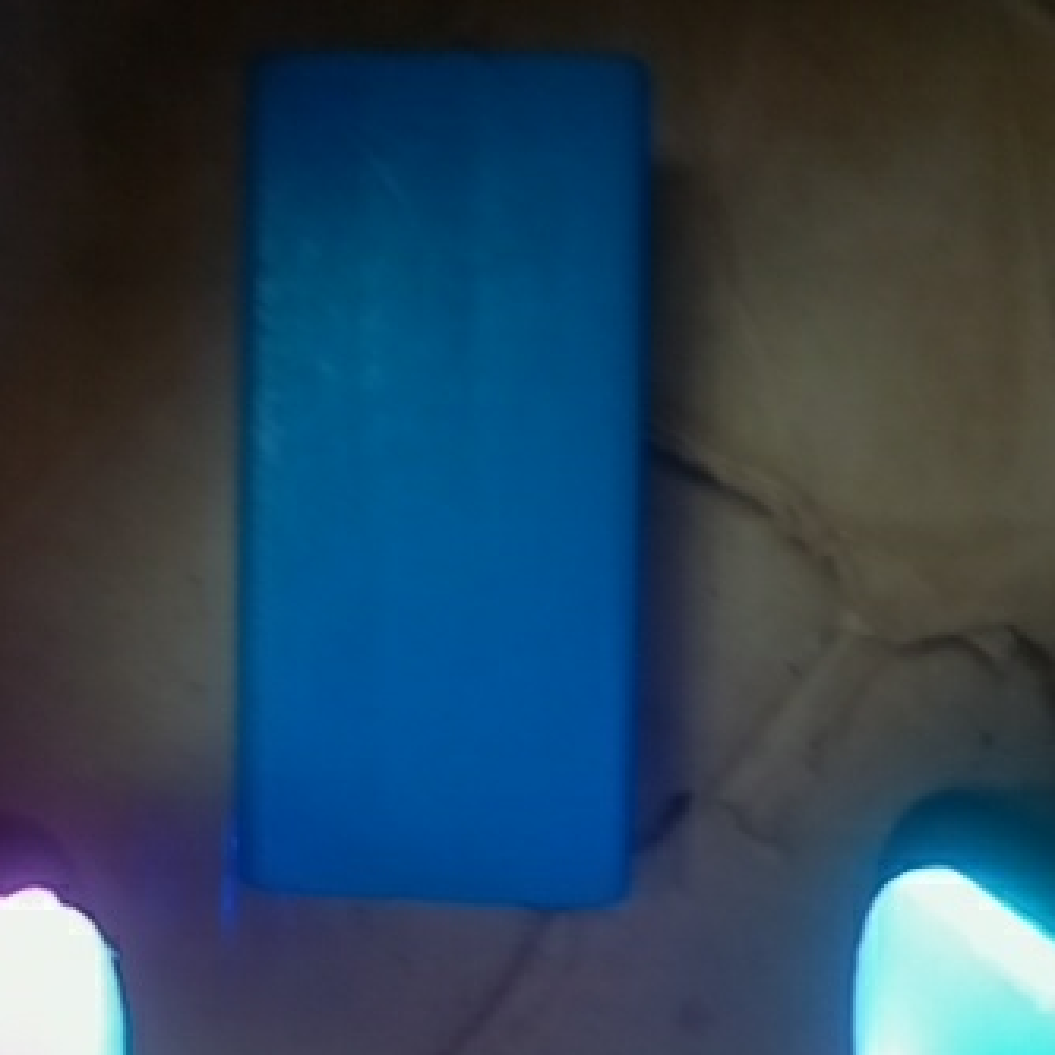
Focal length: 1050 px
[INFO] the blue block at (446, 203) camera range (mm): 82
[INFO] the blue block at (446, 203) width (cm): 3.2
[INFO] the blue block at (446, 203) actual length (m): 0.067
